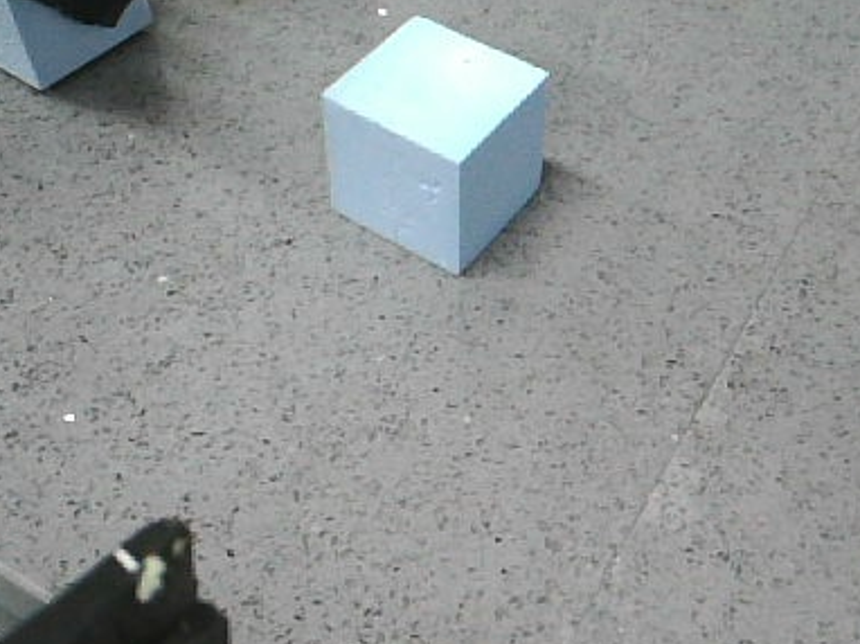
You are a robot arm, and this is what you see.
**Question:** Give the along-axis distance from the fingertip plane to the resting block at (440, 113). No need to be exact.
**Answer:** 28 cm

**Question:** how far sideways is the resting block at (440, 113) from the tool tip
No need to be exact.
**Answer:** left 3 cm

